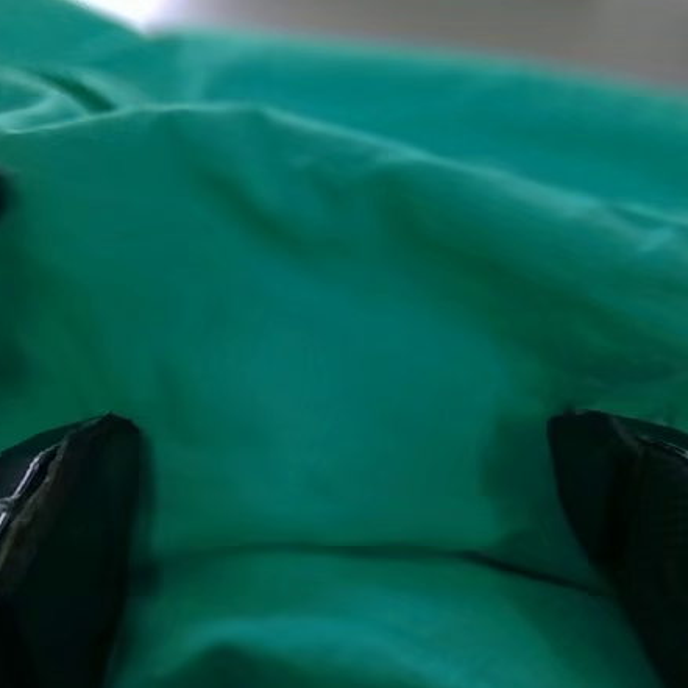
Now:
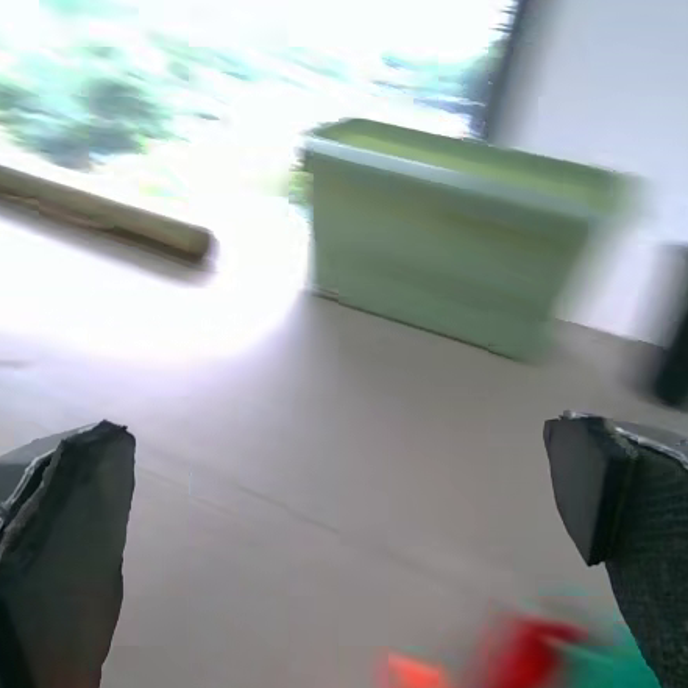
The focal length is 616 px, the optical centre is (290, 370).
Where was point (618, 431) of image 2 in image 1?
on the gripper
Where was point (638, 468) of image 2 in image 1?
on the gripper
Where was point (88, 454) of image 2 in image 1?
on the gripper
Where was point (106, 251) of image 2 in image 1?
out of view
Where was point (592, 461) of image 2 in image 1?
on the gripper
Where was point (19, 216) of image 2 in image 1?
out of view
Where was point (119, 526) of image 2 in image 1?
on the gripper
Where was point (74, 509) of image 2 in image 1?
on the gripper
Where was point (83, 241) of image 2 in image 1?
out of view
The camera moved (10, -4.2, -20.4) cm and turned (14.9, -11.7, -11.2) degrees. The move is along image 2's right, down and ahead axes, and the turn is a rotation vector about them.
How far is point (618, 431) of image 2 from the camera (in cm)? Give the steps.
Match in image 1: it moves with the camera, so can't triangulate
Depth: about 8.5 cm
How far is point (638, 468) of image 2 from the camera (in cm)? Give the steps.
Match in image 1: it moves with the camera, so can't triangulate
Depth: about 8.0 cm
